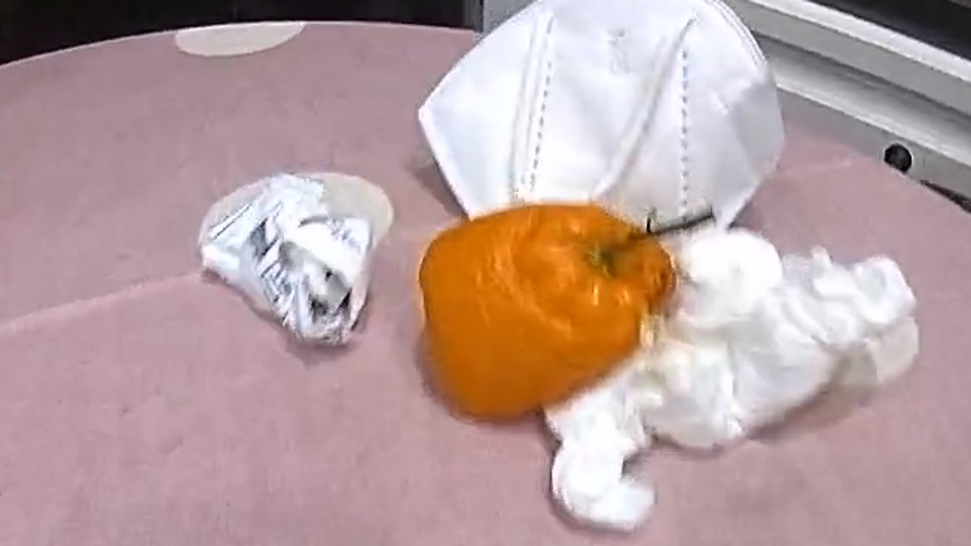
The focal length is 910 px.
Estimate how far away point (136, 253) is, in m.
0.306
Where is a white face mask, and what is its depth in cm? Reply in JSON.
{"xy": [608, 97], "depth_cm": 28.1}
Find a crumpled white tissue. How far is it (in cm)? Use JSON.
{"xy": [729, 359], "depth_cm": 23.9}
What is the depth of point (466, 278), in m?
0.231
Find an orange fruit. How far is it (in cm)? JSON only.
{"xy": [540, 307], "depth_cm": 22.4}
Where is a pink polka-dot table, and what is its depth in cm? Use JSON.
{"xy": [45, 455], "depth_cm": 23.5}
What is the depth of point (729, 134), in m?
0.277
